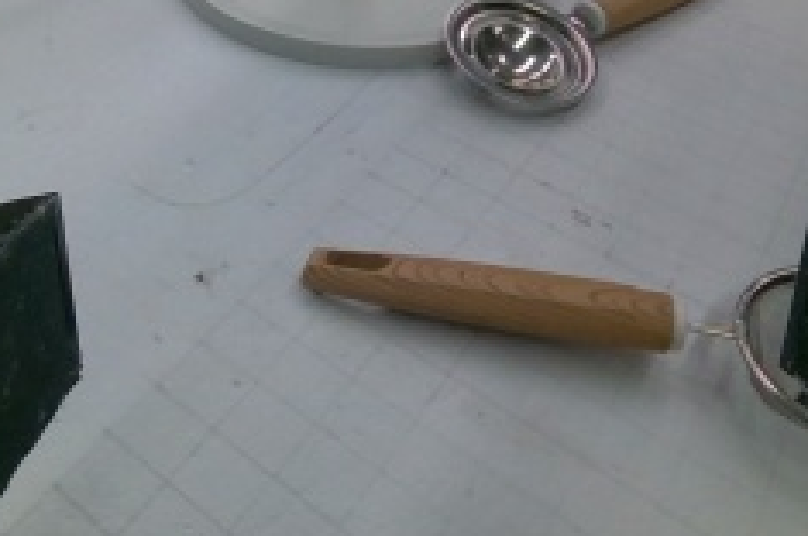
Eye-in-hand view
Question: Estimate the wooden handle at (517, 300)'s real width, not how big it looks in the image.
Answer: 0.8 in.

